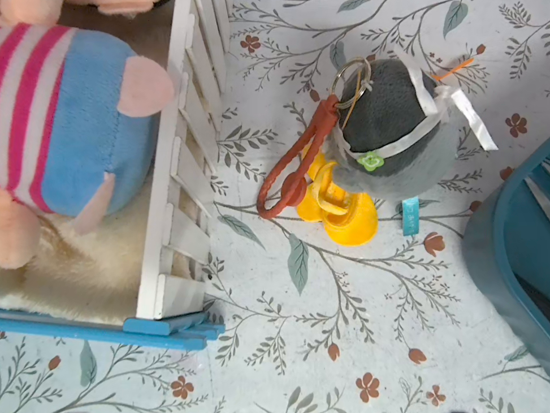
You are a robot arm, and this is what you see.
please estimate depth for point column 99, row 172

0.173 m

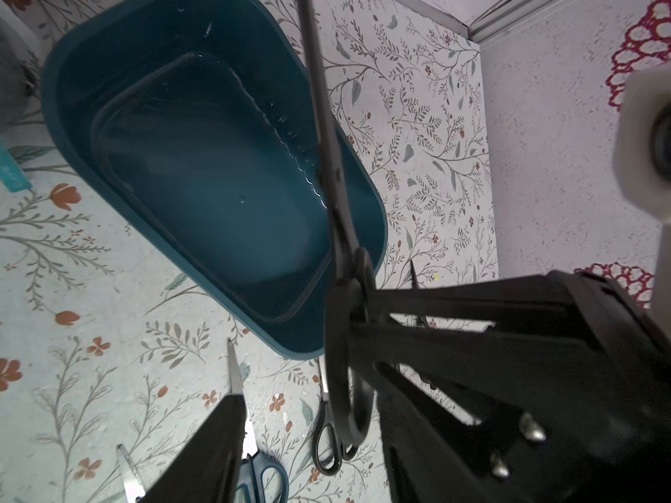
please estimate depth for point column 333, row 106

0.303 m

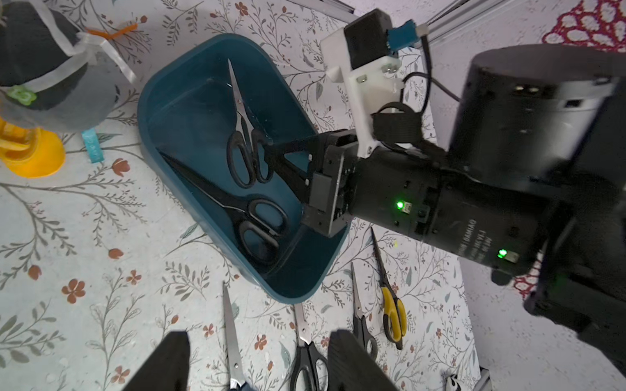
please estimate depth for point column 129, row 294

0.219 m

